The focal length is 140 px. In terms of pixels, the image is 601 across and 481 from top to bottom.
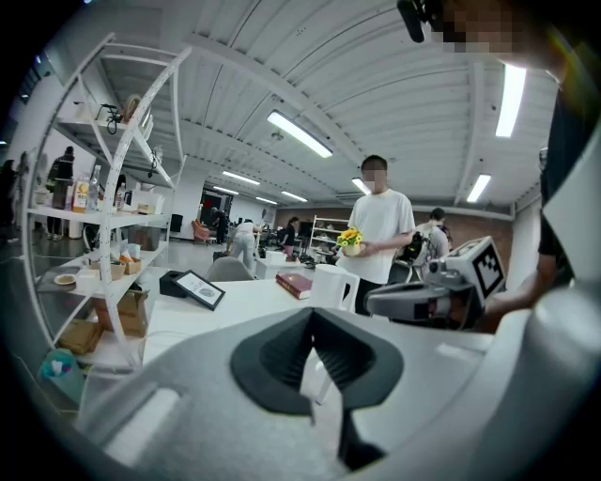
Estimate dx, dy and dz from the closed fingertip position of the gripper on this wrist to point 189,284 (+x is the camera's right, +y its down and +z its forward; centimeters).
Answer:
(-48.4, 13.4, 35.2)

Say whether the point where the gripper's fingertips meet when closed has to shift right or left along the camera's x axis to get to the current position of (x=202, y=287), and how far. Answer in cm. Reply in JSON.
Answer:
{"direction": "left", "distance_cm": 45.6}

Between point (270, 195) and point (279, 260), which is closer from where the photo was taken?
point (279, 260)

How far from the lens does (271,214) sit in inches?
222.88

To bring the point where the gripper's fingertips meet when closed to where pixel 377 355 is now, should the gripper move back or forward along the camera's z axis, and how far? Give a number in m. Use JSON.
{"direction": "back", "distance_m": 0.062}

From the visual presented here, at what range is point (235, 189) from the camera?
199.97 inches

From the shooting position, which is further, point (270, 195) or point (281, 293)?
point (270, 195)

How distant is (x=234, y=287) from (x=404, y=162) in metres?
3.380

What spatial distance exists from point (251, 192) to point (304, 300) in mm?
5402

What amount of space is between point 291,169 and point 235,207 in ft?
9.745

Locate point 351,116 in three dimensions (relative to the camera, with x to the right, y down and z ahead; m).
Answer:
(0.638, -1.754, 1.616)

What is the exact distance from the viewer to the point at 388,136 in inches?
71.45

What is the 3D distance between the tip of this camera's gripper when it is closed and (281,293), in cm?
69.8

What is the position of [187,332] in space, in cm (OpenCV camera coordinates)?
(-35.9, 28.3, 30.3)

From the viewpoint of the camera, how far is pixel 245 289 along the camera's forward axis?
2.295 ft

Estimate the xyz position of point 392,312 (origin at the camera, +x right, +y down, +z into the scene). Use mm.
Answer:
(101, 89, 143)

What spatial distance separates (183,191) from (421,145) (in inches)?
255.75

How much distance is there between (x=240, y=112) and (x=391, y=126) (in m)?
2.382

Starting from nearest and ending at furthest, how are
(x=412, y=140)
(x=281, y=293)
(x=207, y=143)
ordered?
(x=281, y=293), (x=412, y=140), (x=207, y=143)

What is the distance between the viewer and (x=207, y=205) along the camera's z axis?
477.0cm

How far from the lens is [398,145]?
6.291ft

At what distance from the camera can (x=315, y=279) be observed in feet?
1.851

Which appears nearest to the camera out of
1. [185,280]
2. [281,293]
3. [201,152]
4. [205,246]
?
[185,280]

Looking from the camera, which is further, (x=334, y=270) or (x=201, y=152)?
(x=201, y=152)

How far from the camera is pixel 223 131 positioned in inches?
91.23

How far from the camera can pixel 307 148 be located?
273.5 centimetres

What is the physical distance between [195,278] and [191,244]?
4.889 meters
